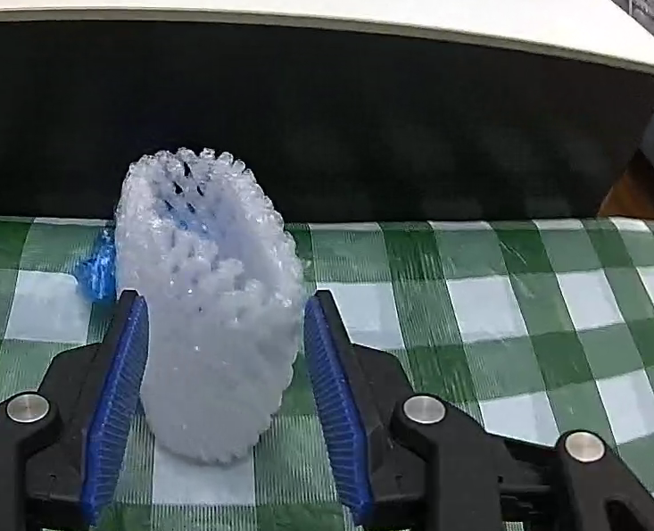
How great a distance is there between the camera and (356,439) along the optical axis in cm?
8.1

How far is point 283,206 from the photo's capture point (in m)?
0.234

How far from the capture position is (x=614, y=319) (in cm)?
24.2

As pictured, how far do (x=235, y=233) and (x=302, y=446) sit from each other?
86 millimetres

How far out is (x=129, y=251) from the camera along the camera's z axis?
0.415ft

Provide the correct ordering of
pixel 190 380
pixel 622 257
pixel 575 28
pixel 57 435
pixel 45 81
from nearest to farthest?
1. pixel 57 435
2. pixel 190 380
3. pixel 45 81
4. pixel 575 28
5. pixel 622 257

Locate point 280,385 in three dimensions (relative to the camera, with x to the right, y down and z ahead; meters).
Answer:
(-0.012, 0.033, 0.147)

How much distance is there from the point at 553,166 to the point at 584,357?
0.091 metres

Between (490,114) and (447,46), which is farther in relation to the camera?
(490,114)

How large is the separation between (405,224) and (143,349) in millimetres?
164

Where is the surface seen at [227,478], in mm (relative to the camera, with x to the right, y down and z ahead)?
(-30, 71, 169)

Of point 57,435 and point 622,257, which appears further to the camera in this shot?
point 622,257

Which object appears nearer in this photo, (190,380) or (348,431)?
(348,431)

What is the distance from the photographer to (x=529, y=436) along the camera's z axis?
0.650 ft

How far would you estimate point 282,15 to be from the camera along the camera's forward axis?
16.9 centimetres

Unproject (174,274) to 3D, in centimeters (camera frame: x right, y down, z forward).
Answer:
(-3.5, 0.2, 12.4)

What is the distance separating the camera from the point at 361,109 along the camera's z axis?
20.3 cm

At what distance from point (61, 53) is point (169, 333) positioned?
0.107m

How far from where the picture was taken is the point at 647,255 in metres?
0.275

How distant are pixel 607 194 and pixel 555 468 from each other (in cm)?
24.3

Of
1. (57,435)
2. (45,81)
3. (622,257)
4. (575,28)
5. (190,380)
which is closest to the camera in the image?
(57,435)

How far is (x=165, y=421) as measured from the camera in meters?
0.157

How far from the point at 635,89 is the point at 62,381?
25.5 cm
